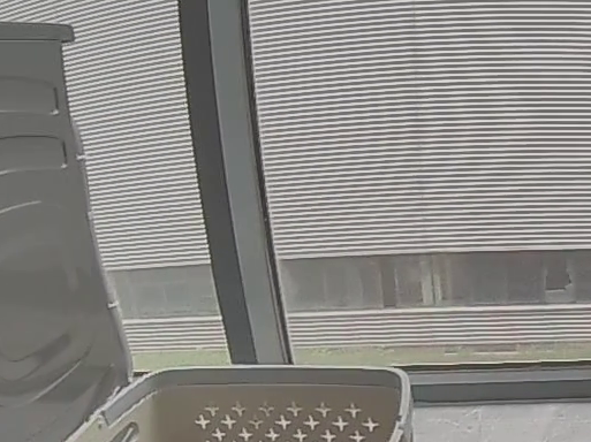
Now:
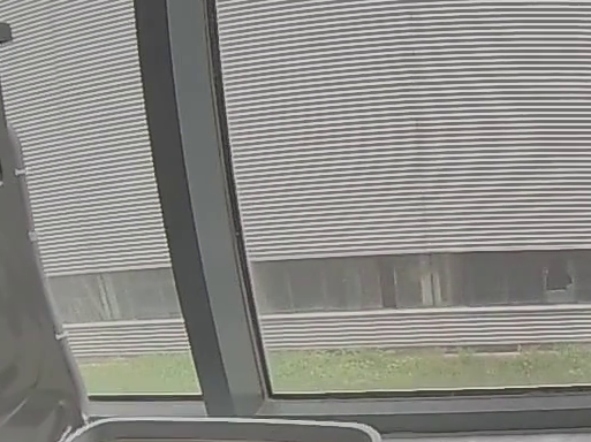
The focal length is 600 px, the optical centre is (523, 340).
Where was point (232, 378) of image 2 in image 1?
[261, 356]
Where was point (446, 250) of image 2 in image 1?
[447, 250]
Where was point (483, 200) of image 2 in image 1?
[489, 191]
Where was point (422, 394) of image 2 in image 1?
[432, 368]
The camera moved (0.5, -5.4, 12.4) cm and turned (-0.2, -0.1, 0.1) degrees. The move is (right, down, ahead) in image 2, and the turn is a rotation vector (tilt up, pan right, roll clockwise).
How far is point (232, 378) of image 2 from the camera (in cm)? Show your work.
Same point in image 1: (261, 356)
Lens distortion: too large to triangulate
Estimated depth ~ 110.1 cm
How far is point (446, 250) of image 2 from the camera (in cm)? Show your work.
Same point in image 1: (447, 250)
Lens distortion: small
With the camera's turn undone = (447, 250) rotated by (0.2, 0.1, -0.1) degrees = (448, 248)
Parallax in x = 448 - 446 = 2 px, too small to triangulate
Estimated depth ~ 116.2 cm
